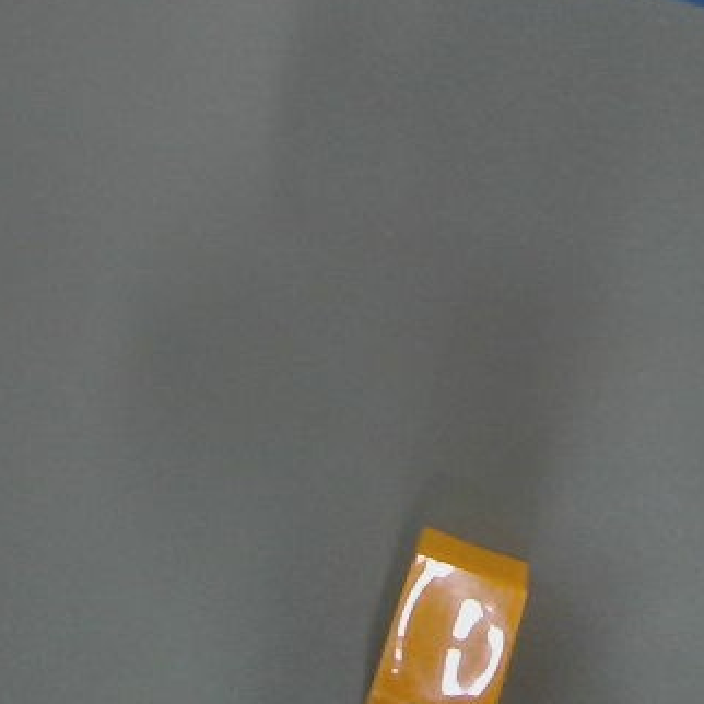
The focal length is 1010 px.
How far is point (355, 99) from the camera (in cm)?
28.1
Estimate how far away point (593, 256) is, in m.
0.278
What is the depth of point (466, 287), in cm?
28.2
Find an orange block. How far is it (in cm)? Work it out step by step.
Pixel: (444, 661)
Endpoints: (391, 632), (505, 668)
Apparent span = √((505 - 391)² + (668 - 632)²) = 120 px
Actual span ≈ 3.1 cm
Distance from the camera = focal length · actual span / apparent span = 1010 · 3.1 / 120 = 26.1 cm
